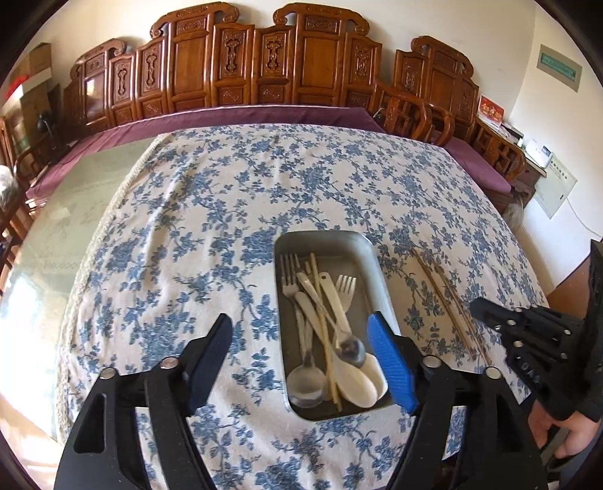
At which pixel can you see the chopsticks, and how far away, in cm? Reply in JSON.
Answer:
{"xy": [444, 300], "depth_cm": 30.0}

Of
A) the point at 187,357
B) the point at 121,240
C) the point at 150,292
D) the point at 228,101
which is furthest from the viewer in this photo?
the point at 228,101

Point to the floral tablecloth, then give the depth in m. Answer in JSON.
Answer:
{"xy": [226, 211], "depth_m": 0.365}

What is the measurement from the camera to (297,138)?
54.8 cm

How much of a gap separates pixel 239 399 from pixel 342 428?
114 mm

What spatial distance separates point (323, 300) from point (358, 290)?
0.188 feet

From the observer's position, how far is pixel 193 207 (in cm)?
36.5

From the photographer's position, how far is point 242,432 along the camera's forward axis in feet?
0.60

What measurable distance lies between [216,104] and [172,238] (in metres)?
1.09

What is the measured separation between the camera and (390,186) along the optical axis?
45.7 cm

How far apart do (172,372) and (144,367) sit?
0.21 meters

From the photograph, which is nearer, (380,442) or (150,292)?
(380,442)

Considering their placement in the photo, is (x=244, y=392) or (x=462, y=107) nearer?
(x=244, y=392)

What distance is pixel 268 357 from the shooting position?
239 mm

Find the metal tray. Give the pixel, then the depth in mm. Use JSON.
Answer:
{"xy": [381, 287], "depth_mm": 253}

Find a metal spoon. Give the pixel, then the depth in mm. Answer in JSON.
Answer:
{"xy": [349, 347], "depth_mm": 239}

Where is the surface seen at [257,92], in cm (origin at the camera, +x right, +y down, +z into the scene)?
(-23.6, -88.2, 100.2)

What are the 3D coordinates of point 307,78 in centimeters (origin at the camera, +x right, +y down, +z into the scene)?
(3.3, -95.4, 97.6)

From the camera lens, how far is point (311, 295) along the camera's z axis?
272 mm

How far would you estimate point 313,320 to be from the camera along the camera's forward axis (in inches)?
10.01

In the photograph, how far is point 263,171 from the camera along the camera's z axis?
44.3 centimetres
